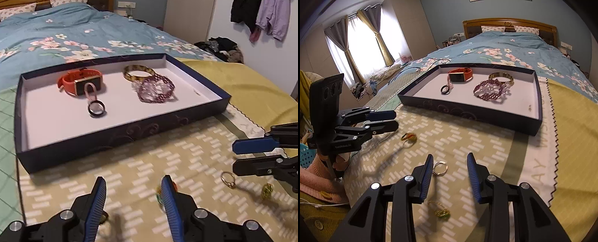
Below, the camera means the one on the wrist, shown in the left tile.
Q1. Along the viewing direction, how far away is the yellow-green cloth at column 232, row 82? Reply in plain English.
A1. The depth is 39.1 centimetres.

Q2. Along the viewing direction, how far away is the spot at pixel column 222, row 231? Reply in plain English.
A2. The depth is 6.1 centimetres.

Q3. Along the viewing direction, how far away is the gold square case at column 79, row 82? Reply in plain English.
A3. The depth is 23.4 centimetres.

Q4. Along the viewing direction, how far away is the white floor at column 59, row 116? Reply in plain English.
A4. The depth is 20.7 centimetres.

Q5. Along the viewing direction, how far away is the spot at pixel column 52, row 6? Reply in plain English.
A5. The depth is 143.0 centimetres.

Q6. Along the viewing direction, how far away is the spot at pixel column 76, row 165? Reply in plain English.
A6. The depth is 15.8 centimetres.

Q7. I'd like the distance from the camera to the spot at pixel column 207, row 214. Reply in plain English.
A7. Depth: 7.4 centimetres.

